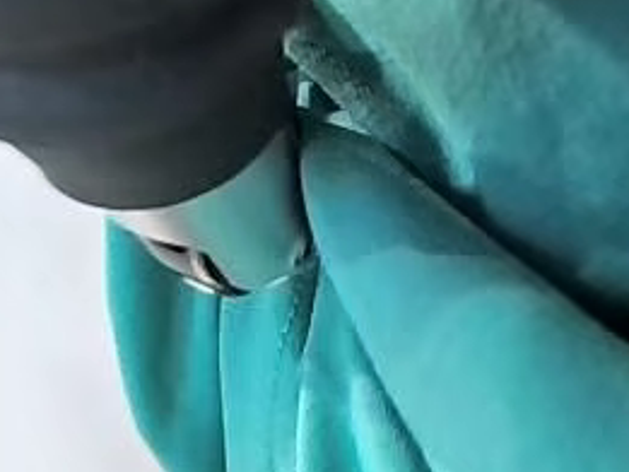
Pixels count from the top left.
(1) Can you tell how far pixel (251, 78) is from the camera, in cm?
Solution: 8.3 centimetres
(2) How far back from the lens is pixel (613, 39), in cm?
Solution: 9.3 centimetres
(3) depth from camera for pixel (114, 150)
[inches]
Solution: 3.2 inches
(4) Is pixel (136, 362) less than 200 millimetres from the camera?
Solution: yes
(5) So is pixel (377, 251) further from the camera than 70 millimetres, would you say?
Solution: yes
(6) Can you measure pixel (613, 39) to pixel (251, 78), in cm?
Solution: 4.7 centimetres
